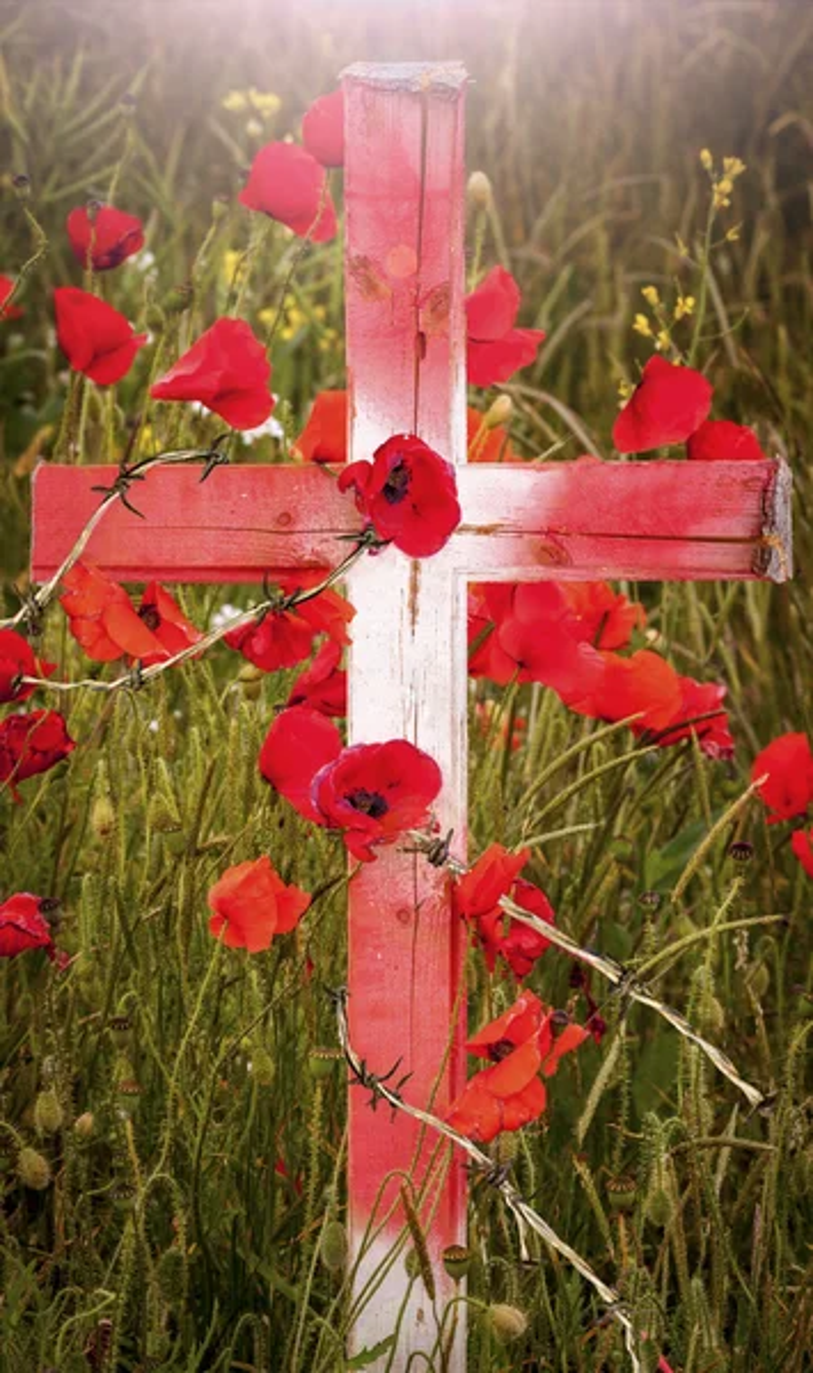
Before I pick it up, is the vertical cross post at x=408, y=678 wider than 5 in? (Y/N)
N
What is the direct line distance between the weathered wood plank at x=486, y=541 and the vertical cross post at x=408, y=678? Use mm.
Approximately 93 mm
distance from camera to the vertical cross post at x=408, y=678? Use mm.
Approximately 1649 mm
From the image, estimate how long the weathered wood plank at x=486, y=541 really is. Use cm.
Approximately 43.9 cm
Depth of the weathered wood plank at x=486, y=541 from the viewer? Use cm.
Approximately 165.4 cm
